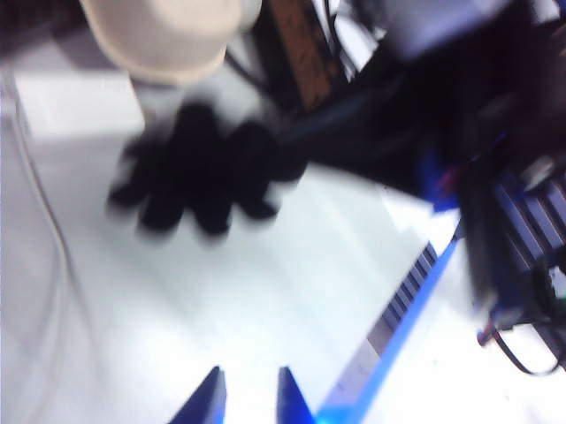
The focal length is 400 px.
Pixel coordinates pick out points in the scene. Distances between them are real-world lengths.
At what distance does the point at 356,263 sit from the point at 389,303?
0.177 ft

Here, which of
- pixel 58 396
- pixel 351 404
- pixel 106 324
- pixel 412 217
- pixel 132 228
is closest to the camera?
pixel 58 396

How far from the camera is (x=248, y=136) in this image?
0.591ft

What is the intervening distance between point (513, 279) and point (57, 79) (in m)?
0.259

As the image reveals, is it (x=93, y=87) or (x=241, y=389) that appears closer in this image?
(x=93, y=87)

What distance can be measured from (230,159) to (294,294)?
0.590 ft

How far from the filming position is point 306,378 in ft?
1.041

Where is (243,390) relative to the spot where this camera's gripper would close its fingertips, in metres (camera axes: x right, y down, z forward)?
(-0.024, 0.087, 0.188)

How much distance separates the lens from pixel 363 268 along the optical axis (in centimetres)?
39.4

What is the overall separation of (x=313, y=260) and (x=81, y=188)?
19.3 cm

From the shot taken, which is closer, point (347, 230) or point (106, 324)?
point (106, 324)

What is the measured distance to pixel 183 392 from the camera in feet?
0.851

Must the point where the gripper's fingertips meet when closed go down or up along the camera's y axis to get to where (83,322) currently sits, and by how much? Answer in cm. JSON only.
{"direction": "down", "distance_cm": 2.7}

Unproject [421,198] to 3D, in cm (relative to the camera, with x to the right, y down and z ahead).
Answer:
(5.7, -0.6, 17.4)

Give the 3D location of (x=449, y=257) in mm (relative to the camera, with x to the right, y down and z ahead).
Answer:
(192, 54, 486)

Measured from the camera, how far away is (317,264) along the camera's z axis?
1.182 ft

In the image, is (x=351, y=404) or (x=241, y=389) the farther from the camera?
(x=351, y=404)

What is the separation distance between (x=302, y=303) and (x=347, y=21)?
364 millimetres

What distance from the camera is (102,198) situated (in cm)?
26.6

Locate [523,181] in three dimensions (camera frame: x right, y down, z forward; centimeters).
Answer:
(8.5, -1.2, 14.7)

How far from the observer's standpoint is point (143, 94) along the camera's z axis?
1.014 ft

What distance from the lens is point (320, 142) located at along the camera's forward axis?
17.2cm

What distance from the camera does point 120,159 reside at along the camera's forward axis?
0.925 feet

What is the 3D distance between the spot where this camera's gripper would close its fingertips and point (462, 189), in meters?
0.101

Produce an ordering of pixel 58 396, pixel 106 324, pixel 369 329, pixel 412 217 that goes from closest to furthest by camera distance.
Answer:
pixel 58 396
pixel 106 324
pixel 369 329
pixel 412 217

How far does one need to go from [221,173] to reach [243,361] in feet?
0.535

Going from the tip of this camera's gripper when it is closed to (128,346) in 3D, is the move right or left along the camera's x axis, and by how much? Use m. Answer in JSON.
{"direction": "left", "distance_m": 0.090}
